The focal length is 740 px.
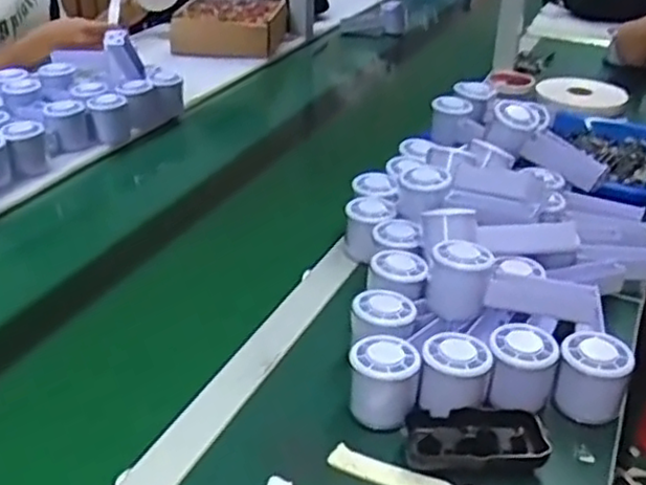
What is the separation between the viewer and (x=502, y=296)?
676 mm

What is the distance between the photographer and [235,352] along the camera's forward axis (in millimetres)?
706

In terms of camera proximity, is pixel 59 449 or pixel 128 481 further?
pixel 59 449

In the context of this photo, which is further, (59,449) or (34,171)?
(34,171)

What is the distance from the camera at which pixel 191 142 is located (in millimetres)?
1246

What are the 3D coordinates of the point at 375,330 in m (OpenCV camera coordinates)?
(0.045, 0.075, 0.634)

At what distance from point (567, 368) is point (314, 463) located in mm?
222

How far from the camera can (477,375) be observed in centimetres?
58.8

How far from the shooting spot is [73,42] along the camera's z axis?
128.0cm

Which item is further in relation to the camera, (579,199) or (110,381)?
(579,199)

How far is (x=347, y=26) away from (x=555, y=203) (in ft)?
2.745

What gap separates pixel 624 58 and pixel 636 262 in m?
0.691

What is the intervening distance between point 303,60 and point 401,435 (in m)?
1.055

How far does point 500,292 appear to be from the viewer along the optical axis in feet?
2.209

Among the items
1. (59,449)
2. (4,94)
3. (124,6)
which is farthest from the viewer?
(124,6)

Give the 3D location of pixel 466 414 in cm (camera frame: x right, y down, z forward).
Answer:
(11.6, 13.9, 60.0)

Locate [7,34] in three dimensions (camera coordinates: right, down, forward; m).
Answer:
(-0.583, -0.385, 1.380)

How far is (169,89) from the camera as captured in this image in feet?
3.653

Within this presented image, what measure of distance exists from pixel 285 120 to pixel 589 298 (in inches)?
37.65

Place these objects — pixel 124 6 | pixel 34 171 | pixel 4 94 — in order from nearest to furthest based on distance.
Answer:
1. pixel 34 171
2. pixel 4 94
3. pixel 124 6

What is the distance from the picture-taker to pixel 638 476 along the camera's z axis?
1.563 m

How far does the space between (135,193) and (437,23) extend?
1.230 metres

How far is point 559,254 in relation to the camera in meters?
0.750
